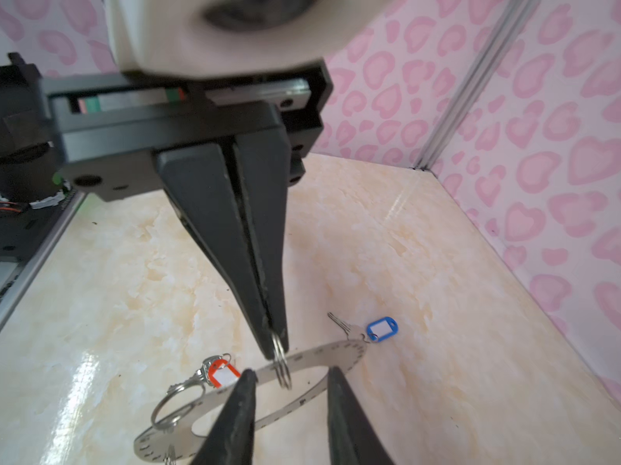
In this photo, which edge of the orange-red tag at pixel (224, 375) faces toward the blue-tagged key at pixel (384, 326): left or right?
1. right
2. left
Answer: 1
From the camera's view, which side of the orange-red tag at pixel (224, 375) faces away from the blue-tagged key at pixel (384, 326), left or right, so a sideways reach there won't hit the blue-tagged key at pixel (384, 326)?
1. right
2. left
Answer: 2
